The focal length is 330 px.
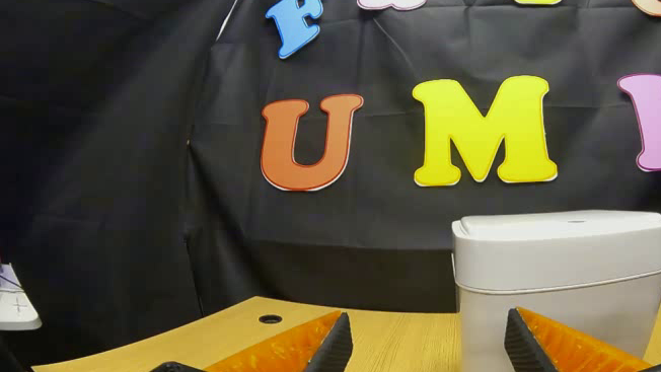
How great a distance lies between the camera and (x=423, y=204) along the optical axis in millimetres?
683

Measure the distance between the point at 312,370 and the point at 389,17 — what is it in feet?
3.11

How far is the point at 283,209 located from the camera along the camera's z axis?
31.96 inches

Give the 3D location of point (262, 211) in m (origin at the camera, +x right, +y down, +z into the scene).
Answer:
(-0.182, 0.073, 0.835)

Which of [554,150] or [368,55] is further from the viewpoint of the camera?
[368,55]

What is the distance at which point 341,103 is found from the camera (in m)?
0.81

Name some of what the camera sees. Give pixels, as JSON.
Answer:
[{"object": "white garbage bin", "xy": [562, 315]}]

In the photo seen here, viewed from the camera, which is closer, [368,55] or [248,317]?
[248,317]

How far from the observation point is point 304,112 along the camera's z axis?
2.794 ft

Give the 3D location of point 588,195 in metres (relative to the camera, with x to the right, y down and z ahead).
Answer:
(0.549, 0.026, 0.536)

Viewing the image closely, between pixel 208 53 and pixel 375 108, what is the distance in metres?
0.68

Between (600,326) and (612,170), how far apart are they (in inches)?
22.75

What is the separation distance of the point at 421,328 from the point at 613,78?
80.5 centimetres

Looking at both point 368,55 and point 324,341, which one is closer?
point 324,341

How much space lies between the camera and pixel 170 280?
2.644 feet

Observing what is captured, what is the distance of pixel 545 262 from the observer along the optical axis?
0.17m

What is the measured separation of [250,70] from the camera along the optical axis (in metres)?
0.96

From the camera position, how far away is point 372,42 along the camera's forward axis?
0.82 meters
